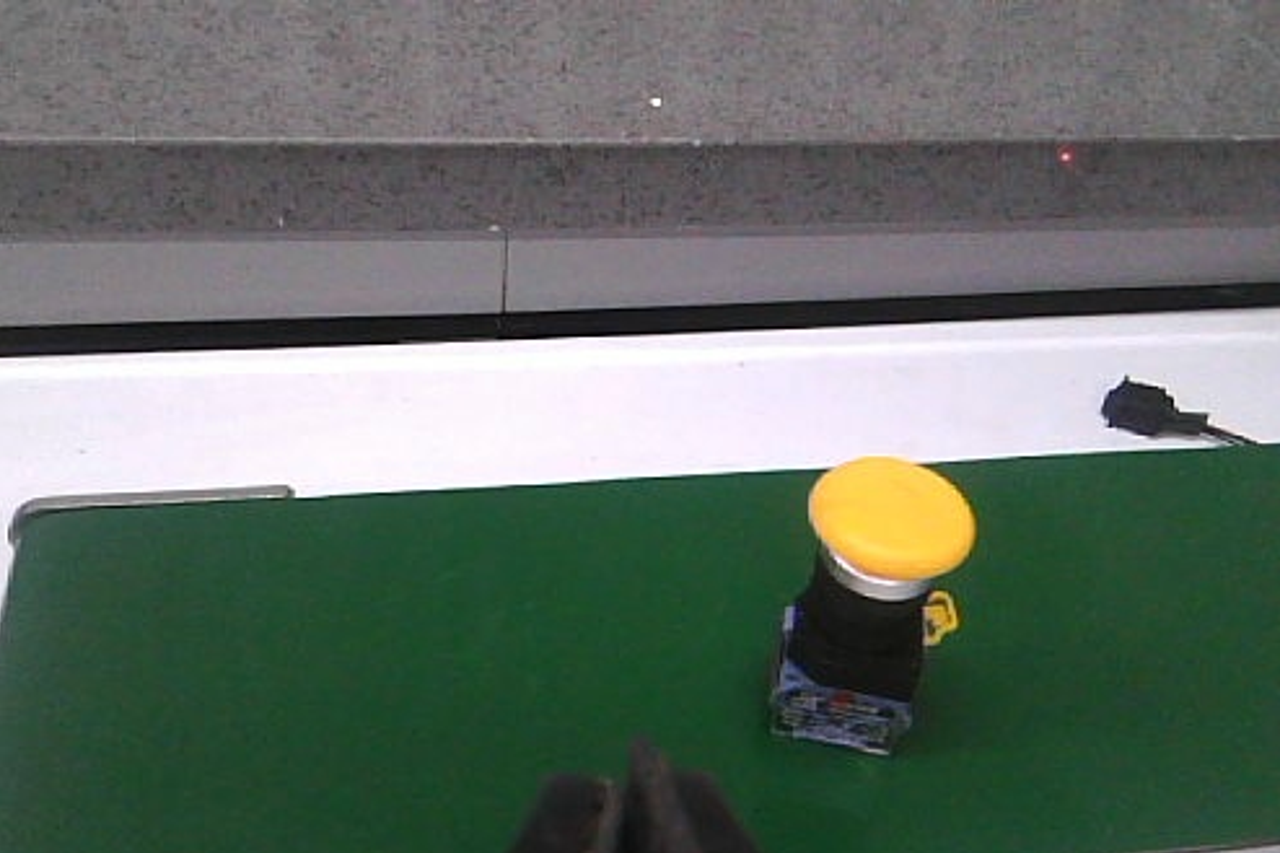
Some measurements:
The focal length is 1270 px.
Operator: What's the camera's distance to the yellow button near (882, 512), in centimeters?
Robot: approximately 29.0 cm
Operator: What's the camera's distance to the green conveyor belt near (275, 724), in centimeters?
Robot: approximately 32.7 cm
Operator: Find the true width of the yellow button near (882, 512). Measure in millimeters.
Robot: approximately 36 mm
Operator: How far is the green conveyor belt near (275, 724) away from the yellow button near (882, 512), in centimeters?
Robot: approximately 16.2 cm
